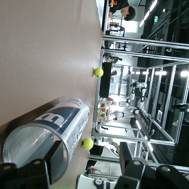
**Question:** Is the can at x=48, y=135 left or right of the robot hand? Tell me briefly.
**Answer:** Confirmed: left.

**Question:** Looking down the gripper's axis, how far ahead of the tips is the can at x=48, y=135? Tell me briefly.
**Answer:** Estimated 9.0cm.

